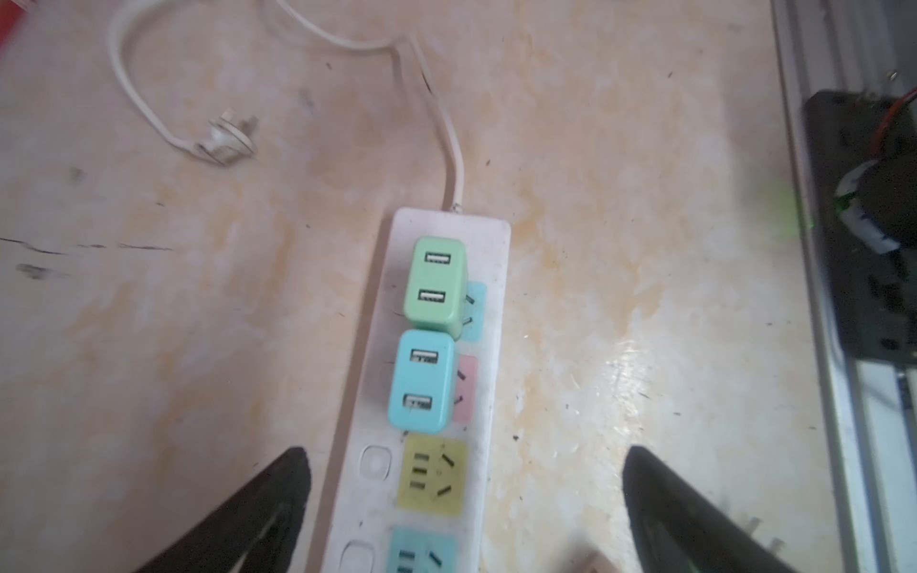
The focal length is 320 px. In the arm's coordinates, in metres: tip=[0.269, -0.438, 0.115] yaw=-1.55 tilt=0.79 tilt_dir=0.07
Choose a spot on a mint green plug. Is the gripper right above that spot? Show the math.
Mint green plug: at (437, 277)
Spot straight below the gripper: (471, 434)
Error right in the image: about -0.014 m
Error up in the image: about 0.068 m
Image right, in the arm's axes = (cos(yaw), sin(yaw)) = (cos(-1.55), sin(-1.55)) = (0.021, -1.000)
Image up, in the arm's axes = (-sin(yaw), cos(yaw)) = (1.000, 0.021)
Move = error right * image right + error up * image up = -0.014 * (0.021, -1.000) + 0.068 * (1.000, 0.021) = (0.068, 0.015) m
New position = tip + move = (0.269, -0.438) + (0.068, 0.015) = (0.337, -0.423) m
Length of the move = sqrt(0.068^2 + 0.015^2) = 0.070 m
Lined up (within 0.02 m)? 0.070 >= 0.02, so no
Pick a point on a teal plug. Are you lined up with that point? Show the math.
Teal plug: at (421, 397)
Spot straight below the gripper: (471, 434)
Error right in the image: about -0.020 m
Error up in the image: about 0.018 m
Image right, in the arm's axes = (cos(yaw), sin(yaw)) = (cos(-1.55), sin(-1.55)) = (0.021, -1.000)
Image up, in the arm's axes = (-sin(yaw), cos(yaw)) = (1.000, 0.021)
Move = error right * image right + error up * image up = -0.020 * (0.021, -1.000) + 0.018 * (1.000, 0.021) = (0.018, 0.020) m
New position = tip + move = (0.269, -0.438) + (0.018, 0.020) = (0.287, -0.418) m
Length of the move = sqrt(0.018^2 + 0.020^2) = 0.027 m
Lined up (within 0.02 m)? 0.027 >= 0.02, so no
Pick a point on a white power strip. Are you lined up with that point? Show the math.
White power strip: at (370, 518)
Spot straight below the gripper: (471, 434)
Error right in the image: about -0.052 m
Error up in the image: about -0.037 m
Image right, in the arm's axes = (cos(yaw), sin(yaw)) = (cos(-1.55), sin(-1.55)) = (0.021, -1.000)
Image up, in the arm's axes = (-sin(yaw), cos(yaw)) = (1.000, 0.021)
Move = error right * image right + error up * image up = -0.052 * (0.021, -1.000) + (-0.037) * (1.000, 0.021) = (-0.038, 0.051) m
New position = tip + move = (0.269, -0.438) + (-0.038, 0.051) = (0.231, -0.387) m
Length of the move = sqrt((-0.038)^2 + 0.051^2) = 0.064 m
Lined up (within 0.02 m)? 0.064 >= 0.02, so no
